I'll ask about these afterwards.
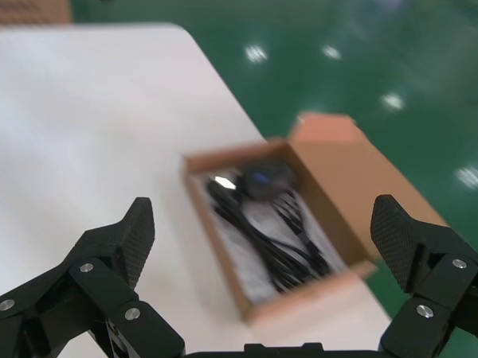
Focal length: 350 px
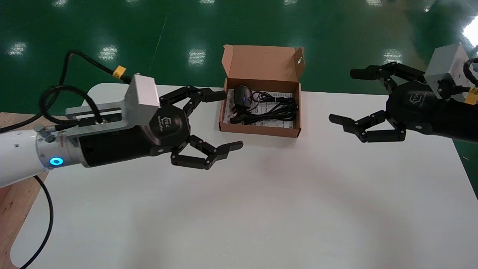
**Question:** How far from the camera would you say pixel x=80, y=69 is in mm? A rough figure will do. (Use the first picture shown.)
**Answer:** 682

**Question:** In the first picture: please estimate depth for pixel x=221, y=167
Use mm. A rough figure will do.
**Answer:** 540

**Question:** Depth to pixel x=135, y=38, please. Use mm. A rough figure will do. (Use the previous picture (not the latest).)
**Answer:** 802

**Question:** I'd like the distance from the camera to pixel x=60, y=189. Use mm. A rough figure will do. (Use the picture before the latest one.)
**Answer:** 492

